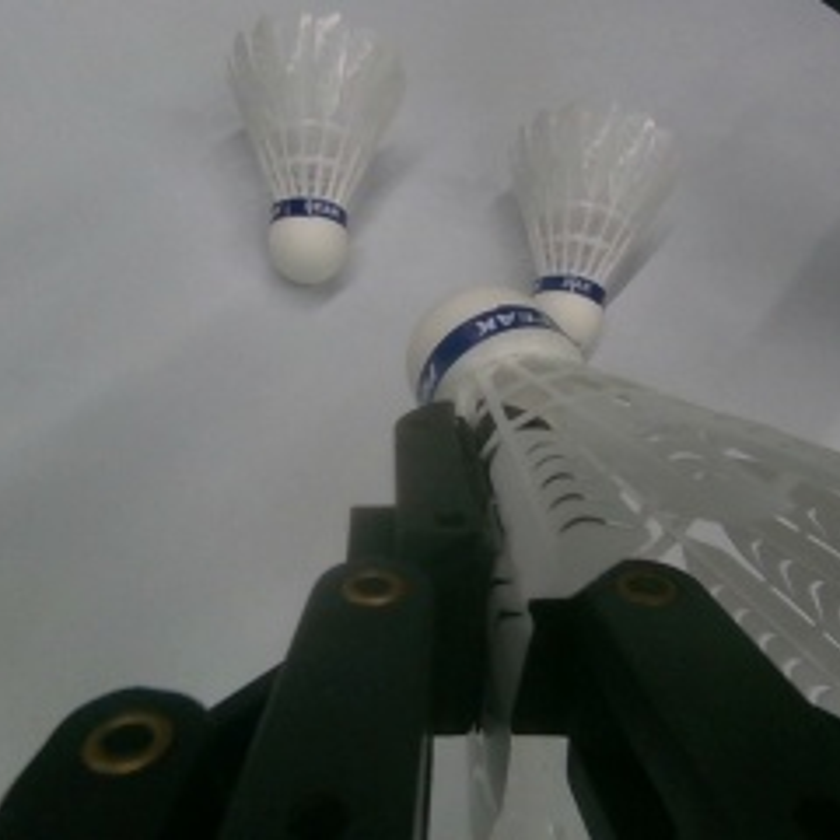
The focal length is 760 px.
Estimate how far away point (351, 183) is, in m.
0.254
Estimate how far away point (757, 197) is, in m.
0.344
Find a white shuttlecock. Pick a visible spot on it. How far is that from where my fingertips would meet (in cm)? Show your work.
Where the fingertips would meet: at (462, 463), depth ≈ 11.2 cm
White shuttlecock: at (596, 155), depth ≈ 25.5 cm
Forward = object depth - fingertip depth = 25.5 - 11.2 = 14.3 cm
Right of the fingertips ≈ 5.9 cm
Down from the fingertips ≈ -9.5 cm
Distance = √(forward² + right² + down²) = √(14.3² + 5.9² + (-9.5)²) = 18.2 cm
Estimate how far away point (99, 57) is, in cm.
28.7
